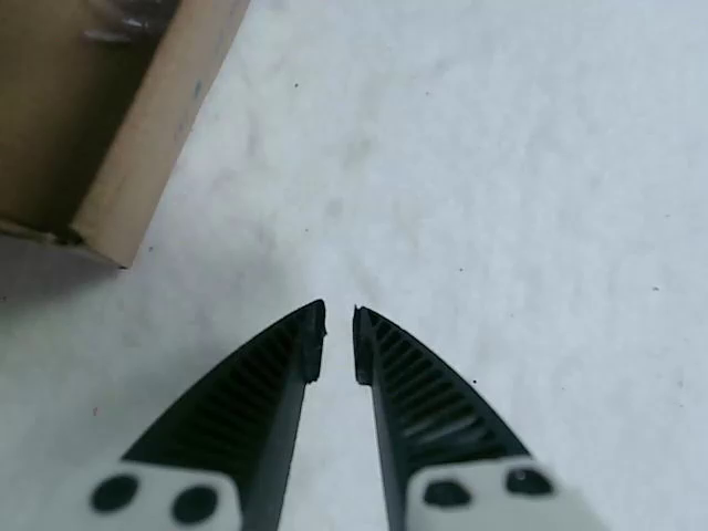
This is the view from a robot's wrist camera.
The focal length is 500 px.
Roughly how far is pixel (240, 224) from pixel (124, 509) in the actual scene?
Roughly 94 mm.
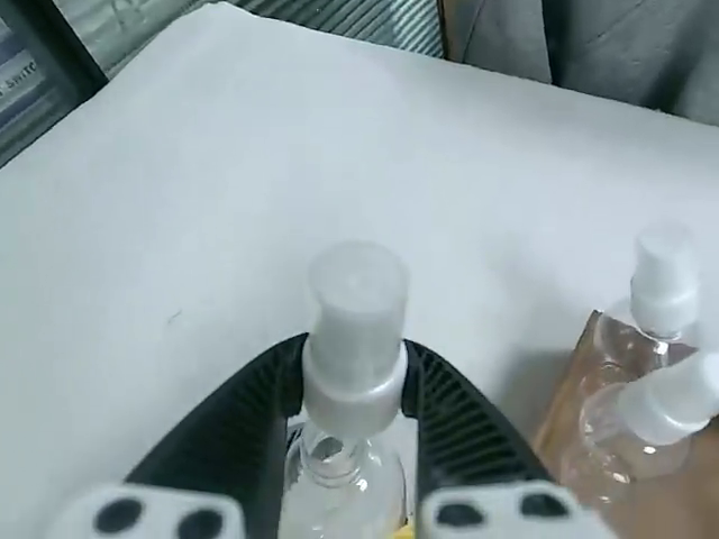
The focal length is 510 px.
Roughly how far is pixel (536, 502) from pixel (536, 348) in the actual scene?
Roughly 253 mm.
